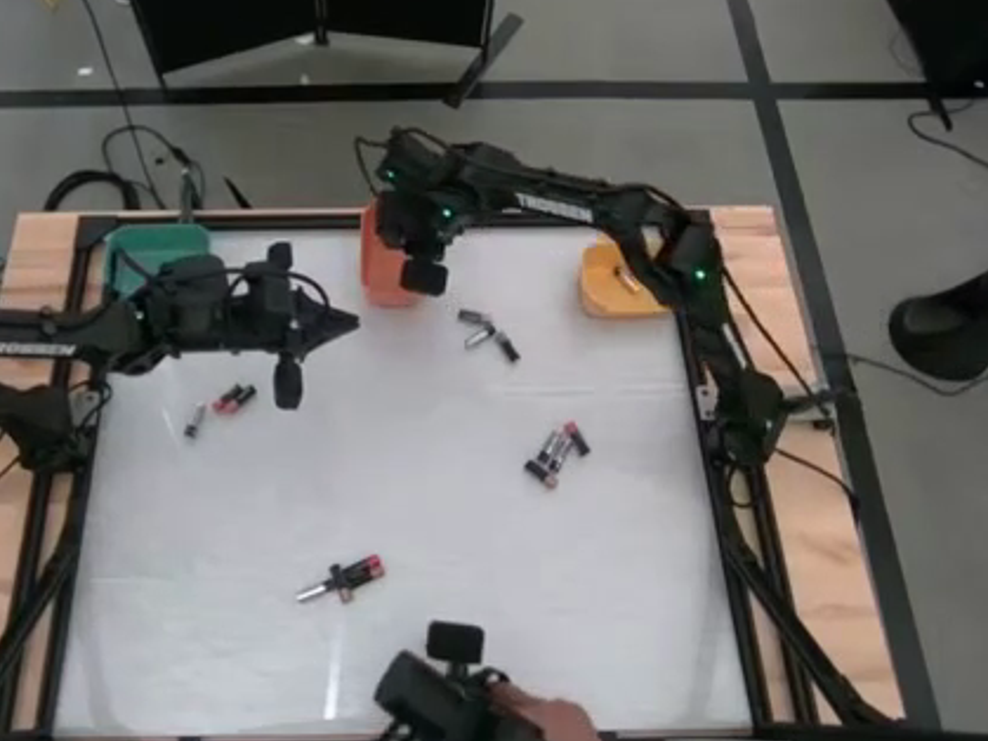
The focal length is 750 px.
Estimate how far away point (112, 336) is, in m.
0.778
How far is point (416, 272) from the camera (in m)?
1.007
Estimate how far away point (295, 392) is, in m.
0.802
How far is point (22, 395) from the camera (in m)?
0.886
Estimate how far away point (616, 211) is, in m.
0.770
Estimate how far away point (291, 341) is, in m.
0.831
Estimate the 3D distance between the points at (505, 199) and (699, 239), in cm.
21.1
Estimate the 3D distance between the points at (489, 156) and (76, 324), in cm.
48.7
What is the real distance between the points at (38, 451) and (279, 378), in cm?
33.9
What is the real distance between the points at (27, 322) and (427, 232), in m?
0.499
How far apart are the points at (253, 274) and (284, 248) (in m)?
0.079
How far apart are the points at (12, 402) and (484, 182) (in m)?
0.596
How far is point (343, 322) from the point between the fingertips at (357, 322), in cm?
1.7
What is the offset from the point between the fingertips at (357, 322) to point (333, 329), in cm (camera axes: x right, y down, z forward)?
-2.6, 0.8, -2.1
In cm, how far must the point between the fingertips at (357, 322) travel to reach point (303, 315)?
6.4
